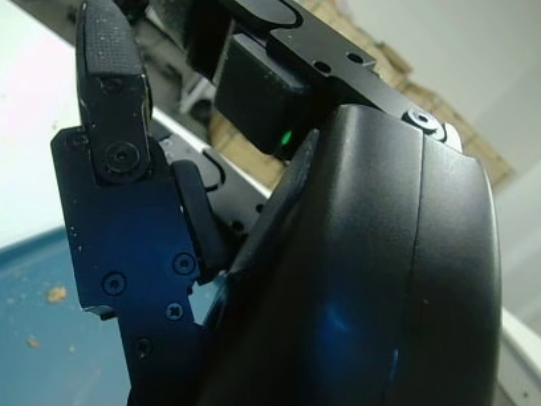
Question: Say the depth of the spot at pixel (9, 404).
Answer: 0.149 metres

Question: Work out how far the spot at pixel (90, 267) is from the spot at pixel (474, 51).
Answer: 3.491 metres

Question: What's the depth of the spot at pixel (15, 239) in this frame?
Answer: 0.211 metres

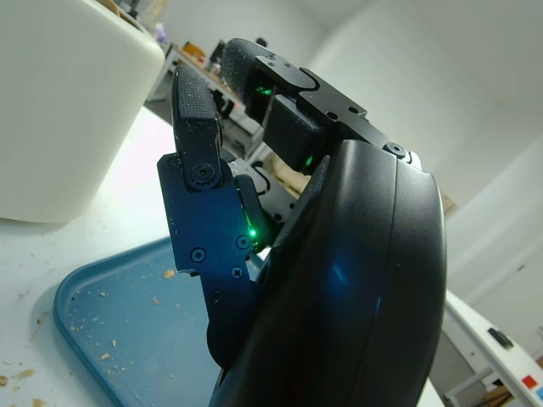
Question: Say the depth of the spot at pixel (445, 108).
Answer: 2.841 metres

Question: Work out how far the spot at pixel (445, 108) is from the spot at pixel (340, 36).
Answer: 1.425 metres

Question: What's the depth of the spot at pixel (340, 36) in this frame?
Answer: 2.590 metres

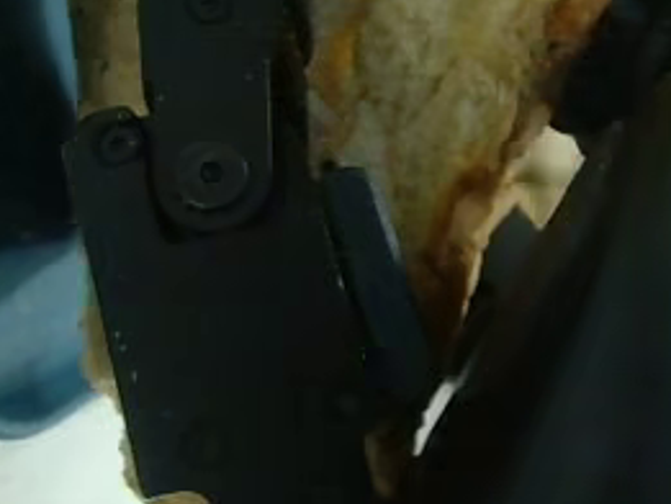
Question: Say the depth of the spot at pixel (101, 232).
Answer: 0.077 metres

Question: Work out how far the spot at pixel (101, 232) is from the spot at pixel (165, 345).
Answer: 0.013 metres

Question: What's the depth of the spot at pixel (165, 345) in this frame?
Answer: 0.075 metres

